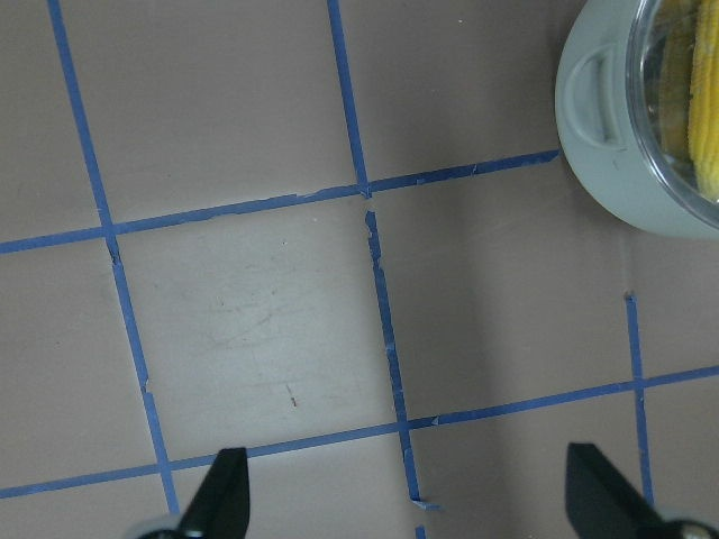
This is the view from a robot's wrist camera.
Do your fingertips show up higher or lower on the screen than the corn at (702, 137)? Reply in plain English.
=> In the 2D image, the fingertips appear lower than the corn at (702, 137).
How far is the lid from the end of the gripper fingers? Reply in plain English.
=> Estimated at 0.412 m.
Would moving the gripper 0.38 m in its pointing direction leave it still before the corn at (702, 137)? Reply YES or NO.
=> NO
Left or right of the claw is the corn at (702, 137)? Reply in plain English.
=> Going by the photo, right.
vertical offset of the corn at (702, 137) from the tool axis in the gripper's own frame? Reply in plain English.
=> Move 0.136 m up.
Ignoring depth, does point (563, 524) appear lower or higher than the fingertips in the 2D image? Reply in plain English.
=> Point (563, 524) is lower in the 2D image.
